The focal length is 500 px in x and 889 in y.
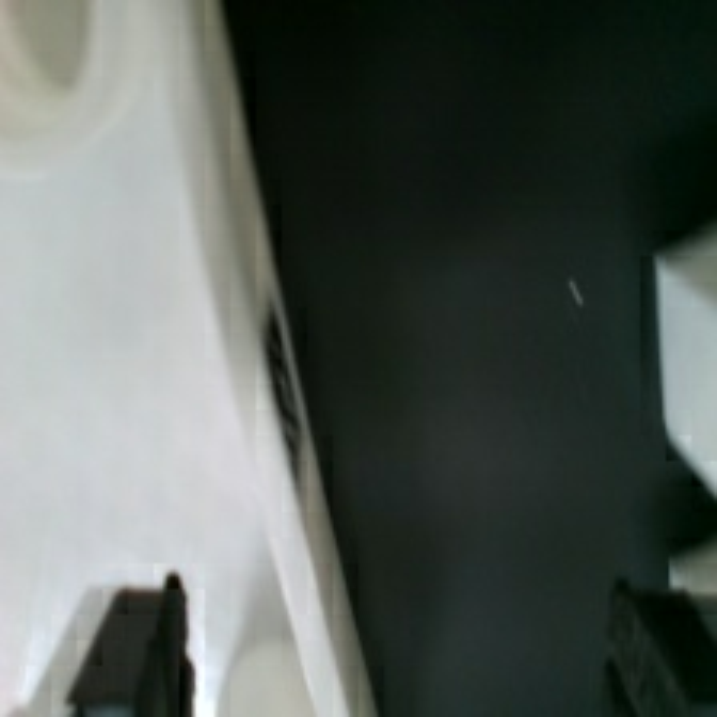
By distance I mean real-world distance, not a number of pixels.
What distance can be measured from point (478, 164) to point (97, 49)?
8.3cm

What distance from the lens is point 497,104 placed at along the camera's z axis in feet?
0.38

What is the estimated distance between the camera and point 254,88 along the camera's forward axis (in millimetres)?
110

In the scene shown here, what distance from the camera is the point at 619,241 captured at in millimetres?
126

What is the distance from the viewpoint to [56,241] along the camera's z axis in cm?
11.1

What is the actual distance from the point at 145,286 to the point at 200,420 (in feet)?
0.07

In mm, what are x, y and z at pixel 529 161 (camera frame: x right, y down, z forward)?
(39, -25, 120)

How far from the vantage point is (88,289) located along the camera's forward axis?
0.11 m

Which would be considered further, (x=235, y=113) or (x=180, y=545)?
(x=180, y=545)

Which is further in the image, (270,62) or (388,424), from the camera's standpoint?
(388,424)

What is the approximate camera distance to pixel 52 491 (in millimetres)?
125

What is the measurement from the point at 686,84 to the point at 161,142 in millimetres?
121

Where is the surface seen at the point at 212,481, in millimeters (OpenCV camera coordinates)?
(-38, 18, 128)

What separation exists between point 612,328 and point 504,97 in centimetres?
4.6

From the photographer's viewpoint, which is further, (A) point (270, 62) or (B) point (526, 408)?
(B) point (526, 408)

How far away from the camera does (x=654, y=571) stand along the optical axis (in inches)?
5.87

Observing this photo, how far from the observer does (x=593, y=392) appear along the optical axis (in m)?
0.14

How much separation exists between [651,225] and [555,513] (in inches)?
1.94

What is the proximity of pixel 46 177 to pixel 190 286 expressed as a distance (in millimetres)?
32

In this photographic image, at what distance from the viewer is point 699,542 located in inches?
5.83

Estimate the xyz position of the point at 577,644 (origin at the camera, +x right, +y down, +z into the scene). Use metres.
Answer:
(0.064, 0.049, 0.153)
